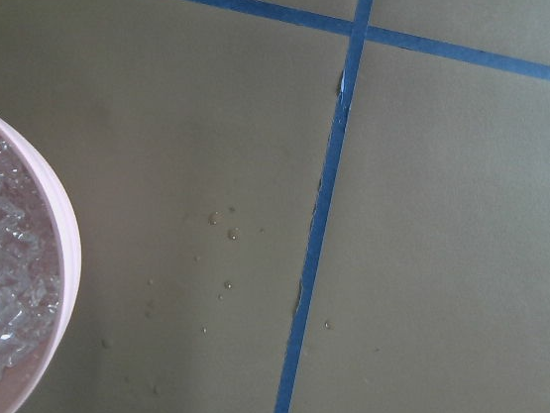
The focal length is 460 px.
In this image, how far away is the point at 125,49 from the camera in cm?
30.9

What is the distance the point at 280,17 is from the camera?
311 mm

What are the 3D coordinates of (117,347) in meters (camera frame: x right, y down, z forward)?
(-0.110, 0.099, 0.328)

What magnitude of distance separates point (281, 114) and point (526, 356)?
256 mm

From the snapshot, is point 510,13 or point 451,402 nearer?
point 510,13

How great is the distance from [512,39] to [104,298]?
34.2 centimetres

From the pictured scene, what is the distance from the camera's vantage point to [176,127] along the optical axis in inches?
12.41

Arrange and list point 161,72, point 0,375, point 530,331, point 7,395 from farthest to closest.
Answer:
point 530,331 → point 161,72 → point 0,375 → point 7,395

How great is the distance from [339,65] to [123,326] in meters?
0.24

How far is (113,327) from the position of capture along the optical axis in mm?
327

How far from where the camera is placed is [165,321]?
32.7cm

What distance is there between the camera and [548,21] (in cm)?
31.8

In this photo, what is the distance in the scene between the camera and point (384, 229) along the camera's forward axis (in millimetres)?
328

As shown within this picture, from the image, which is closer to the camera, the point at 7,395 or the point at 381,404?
the point at 7,395

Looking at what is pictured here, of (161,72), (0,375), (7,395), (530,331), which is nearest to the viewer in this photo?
(7,395)

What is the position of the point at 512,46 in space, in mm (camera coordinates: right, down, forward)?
(170, -115, 319)

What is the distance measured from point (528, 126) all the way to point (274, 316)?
23.0 cm

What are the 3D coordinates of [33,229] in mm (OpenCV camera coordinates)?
(-144, 14, 278)

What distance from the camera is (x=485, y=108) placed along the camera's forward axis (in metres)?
0.32

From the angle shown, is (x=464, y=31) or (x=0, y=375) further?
(x=464, y=31)

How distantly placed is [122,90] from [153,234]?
10.0 cm

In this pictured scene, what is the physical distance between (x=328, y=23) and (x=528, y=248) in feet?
0.72

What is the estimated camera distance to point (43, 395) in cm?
32.9
